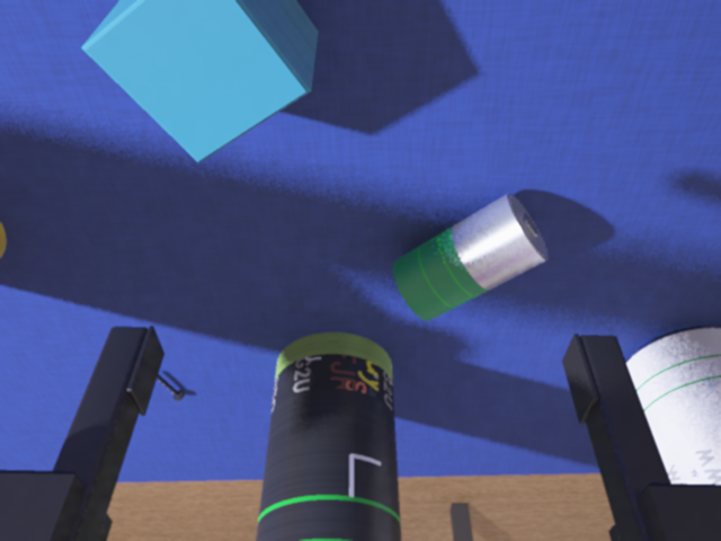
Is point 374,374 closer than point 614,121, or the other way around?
point 614,121

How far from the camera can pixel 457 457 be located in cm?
42.2

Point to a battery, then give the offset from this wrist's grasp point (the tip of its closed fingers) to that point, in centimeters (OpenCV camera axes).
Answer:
(470, 258), offset (4.6, -2.0, 12.3)

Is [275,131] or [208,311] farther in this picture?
[208,311]

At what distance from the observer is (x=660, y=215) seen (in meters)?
0.26

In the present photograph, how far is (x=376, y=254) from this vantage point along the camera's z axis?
0.28 meters

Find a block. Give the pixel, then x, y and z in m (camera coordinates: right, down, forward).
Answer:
(207,63), at (-0.043, -0.059, 0.159)

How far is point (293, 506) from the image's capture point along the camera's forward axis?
0.25m

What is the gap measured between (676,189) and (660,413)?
0.12 meters

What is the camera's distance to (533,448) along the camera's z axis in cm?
41.3

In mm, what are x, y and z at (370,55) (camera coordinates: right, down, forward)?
(3, -78, 205)

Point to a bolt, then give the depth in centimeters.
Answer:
[177,393], 35.2 centimeters

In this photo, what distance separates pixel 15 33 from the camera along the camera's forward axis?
0.651 feet

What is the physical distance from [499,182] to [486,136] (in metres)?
0.02

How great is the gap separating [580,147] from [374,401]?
6.24 inches

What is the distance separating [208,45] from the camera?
0.511 feet

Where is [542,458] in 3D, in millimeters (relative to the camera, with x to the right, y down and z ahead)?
(137, 141, 424)

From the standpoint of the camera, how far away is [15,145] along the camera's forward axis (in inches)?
9.08

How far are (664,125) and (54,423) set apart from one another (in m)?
0.40

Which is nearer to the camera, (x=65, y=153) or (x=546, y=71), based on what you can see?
(x=546, y=71)
